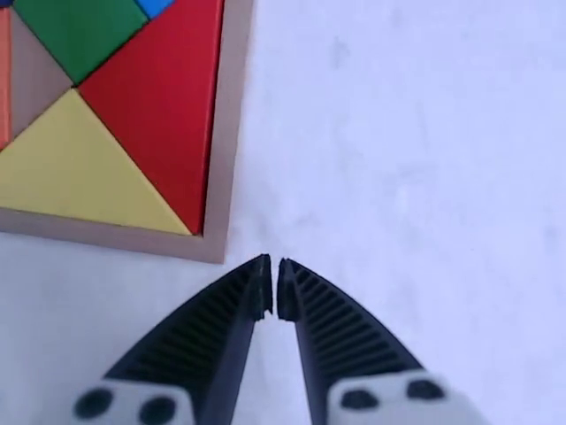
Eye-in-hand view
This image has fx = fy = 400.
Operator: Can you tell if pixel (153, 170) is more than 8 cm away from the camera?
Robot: yes
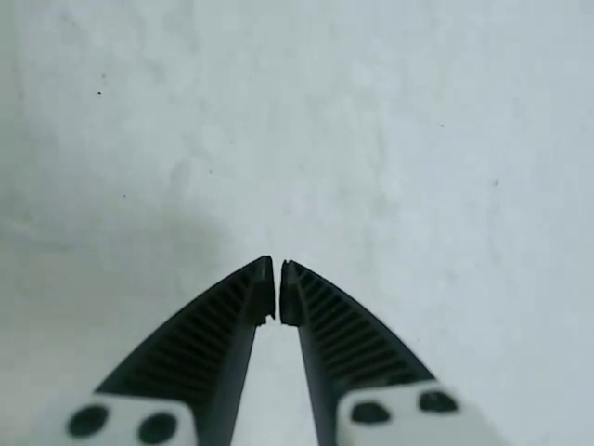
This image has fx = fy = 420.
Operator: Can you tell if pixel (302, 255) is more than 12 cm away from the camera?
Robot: yes
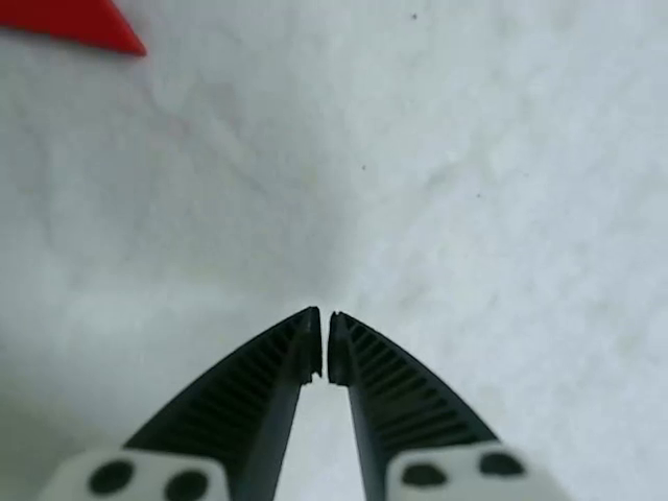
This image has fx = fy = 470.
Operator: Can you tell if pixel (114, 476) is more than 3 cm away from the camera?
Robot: yes
